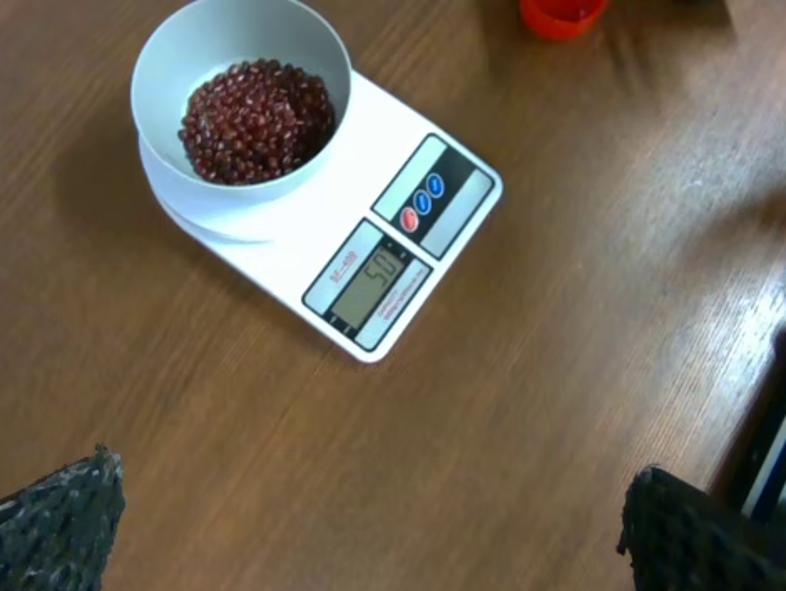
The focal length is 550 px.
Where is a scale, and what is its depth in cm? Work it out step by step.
Pixel: (367, 153)
Endpoints: (245, 274), (382, 89)
Apparent size = √((382 - 245)² + (274 - 89)²) = 230 px
Physical size ≈ 15.4 cm
Depth = focal length · physical size / apparent size = 550 · 15.4 / 230 = 36.8 cm
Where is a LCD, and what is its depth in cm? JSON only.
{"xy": [382, 270], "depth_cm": 34.4}
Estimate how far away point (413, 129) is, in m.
0.359
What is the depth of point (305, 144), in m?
0.324
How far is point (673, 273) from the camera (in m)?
0.366
